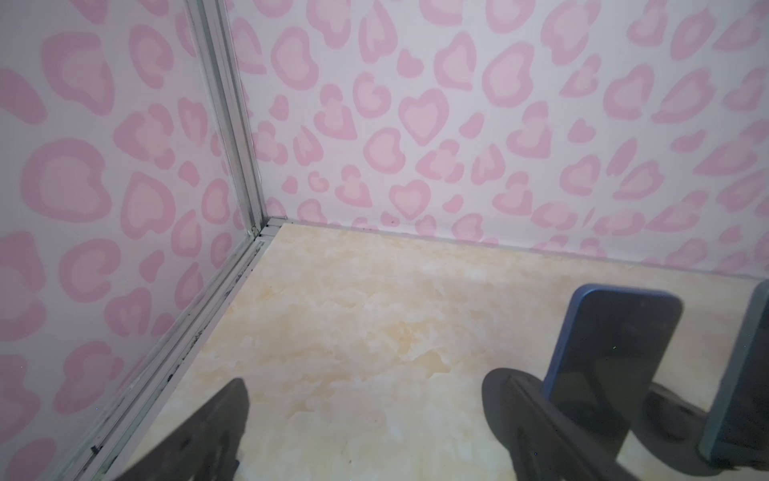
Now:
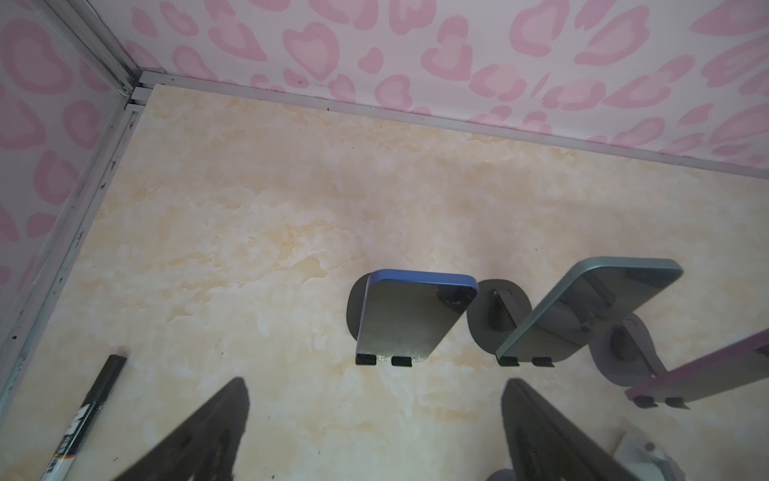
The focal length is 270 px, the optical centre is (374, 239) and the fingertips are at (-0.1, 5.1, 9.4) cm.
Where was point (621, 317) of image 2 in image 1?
out of view
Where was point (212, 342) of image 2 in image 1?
[338, 446]
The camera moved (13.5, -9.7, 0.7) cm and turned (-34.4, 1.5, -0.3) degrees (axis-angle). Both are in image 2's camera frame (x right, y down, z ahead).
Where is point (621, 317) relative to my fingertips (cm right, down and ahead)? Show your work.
In image 1: out of view, so can't triangulate
Depth ≈ 21.1 cm
Right of the camera ≈ 19.4 cm
Down from the camera ≈ 5.7 cm
From the fingertips = (right, down, depth) - fingertips = (19.4, 5.7, 21.1) - (-0.1, 5.1, 9.4) = (19.5, 0.6, 11.7) cm
Between the fingers? no
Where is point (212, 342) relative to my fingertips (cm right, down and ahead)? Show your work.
In image 1: (338, 446)
Lens distortion: small
Without the rotation = (338, 446) rotated by (34.4, -1.5, 0.3) degrees = (338, 254)
Disparity in x = 338 - 212 = 126 px
Pixels from centre = 338 - 374 = -36 px
Depth = (focal length × move right - pixels from centre × move ahead) / disparity = (270 × 13.5 - (-36) × 0.7) / 126 = (3645 - (-25.2)) / 126 = 3670.2 / 126 = 29.1 cm
Right of the camera ≈ -17.5 cm
Down from the camera ≈ 10.4 cm
From the fingertips = (right, down, depth) - fingertips = (-17.5, 10.4, 29.1) - (-0.1, 5.1, 9.4) = (-17.4, 5.3, 19.7) cm
Between the fingers? no
